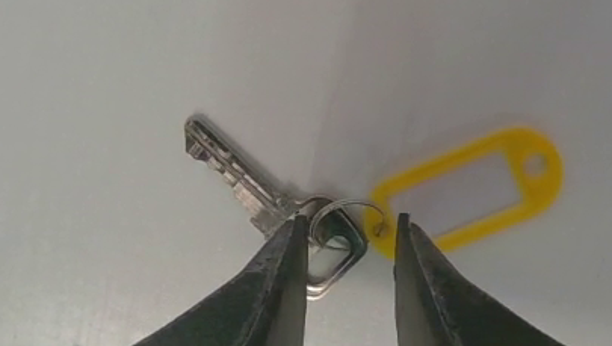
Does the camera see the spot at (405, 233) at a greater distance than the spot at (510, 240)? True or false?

false

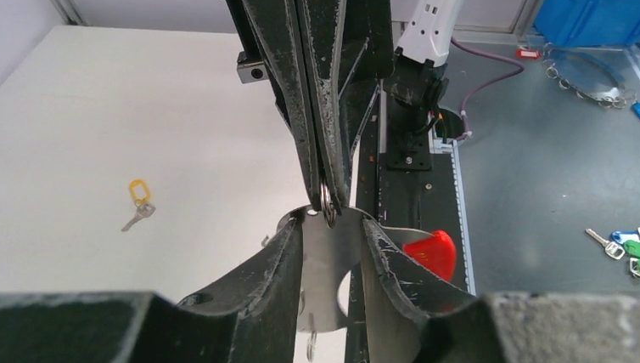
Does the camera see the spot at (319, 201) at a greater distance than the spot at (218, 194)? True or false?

false

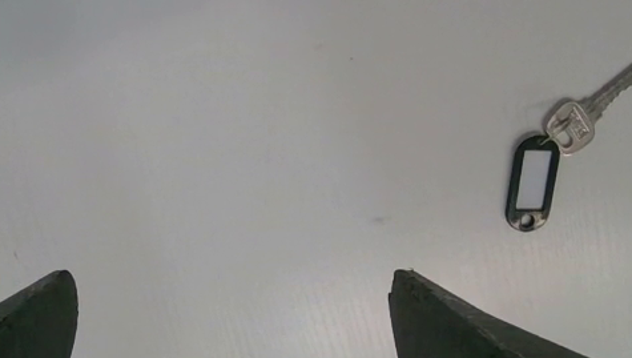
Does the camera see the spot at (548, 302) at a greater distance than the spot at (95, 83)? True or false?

true

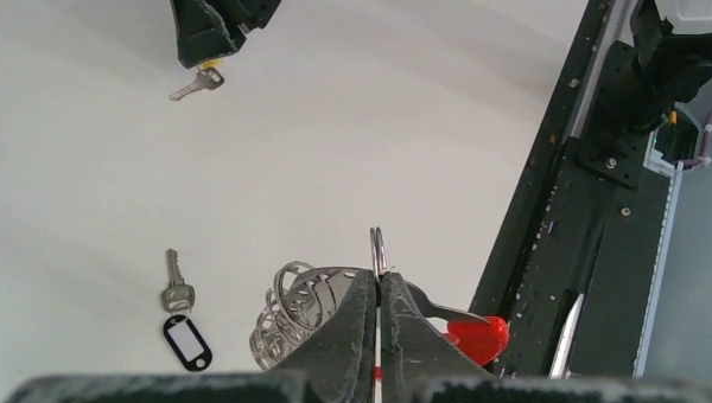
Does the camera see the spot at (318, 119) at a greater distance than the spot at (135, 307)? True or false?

true

